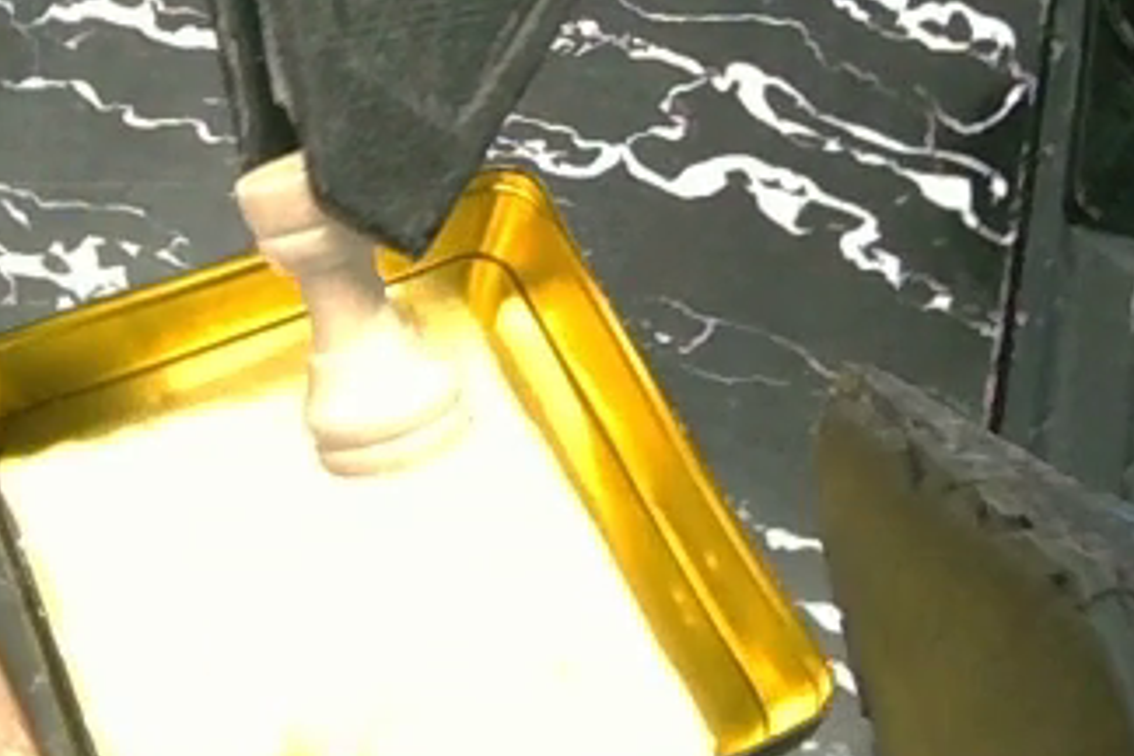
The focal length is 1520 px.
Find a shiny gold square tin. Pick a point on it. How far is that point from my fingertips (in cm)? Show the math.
Where the fingertips would meet: at (389, 387), depth ≈ 14.9 cm
Shiny gold square tin: at (404, 673), depth ≈ 39.8 cm
Forward = object depth - fingertip depth = 39.8 - 14.9 = 24.9 cm
Right of the fingertips ≈ 0.0 cm
Down from the fingertips ≈ 10.5 cm
Total distance = sqrt(forward^2 + right^2 + down^2) = sqrt(24.9^2 + 0.0^2 + 10.5^2) = 27.0 cm
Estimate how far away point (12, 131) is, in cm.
47.8
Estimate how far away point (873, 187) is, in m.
0.515
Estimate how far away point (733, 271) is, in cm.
48.8
